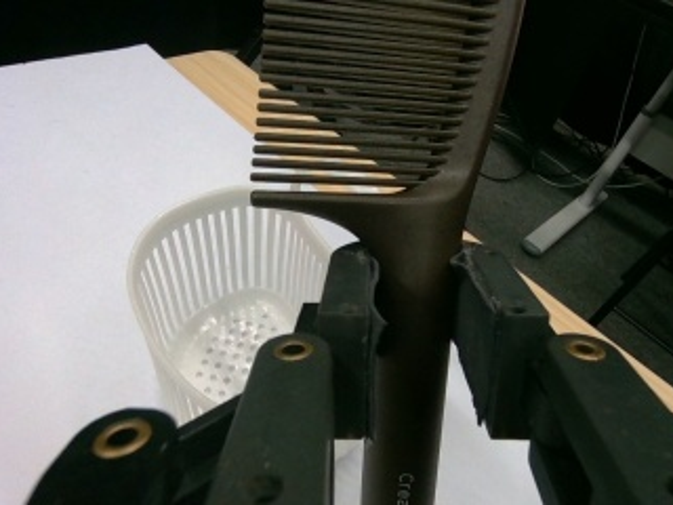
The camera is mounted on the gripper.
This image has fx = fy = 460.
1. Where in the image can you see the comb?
(394, 104)
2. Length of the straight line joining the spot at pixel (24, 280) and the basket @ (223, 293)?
12.8 cm
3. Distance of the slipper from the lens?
I don't see a slipper.
